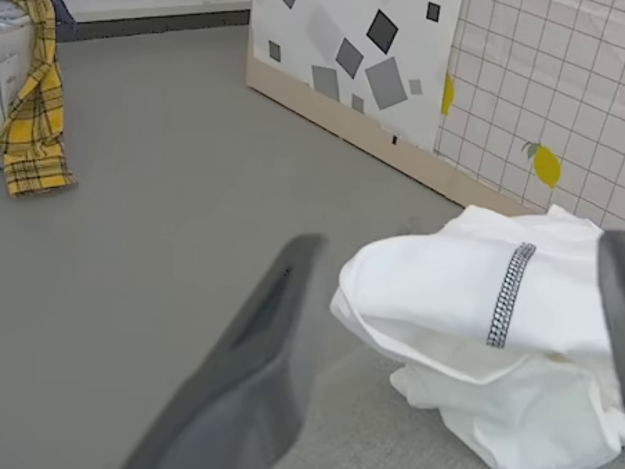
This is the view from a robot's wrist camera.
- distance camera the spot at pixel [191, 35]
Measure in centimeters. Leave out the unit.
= 188.0
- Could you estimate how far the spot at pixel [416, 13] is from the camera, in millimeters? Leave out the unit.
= 1179
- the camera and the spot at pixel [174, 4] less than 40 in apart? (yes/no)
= No
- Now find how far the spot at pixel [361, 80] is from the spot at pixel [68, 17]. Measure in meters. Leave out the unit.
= 0.513
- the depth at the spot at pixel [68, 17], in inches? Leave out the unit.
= 46.9
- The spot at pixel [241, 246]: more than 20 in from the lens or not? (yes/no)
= Yes
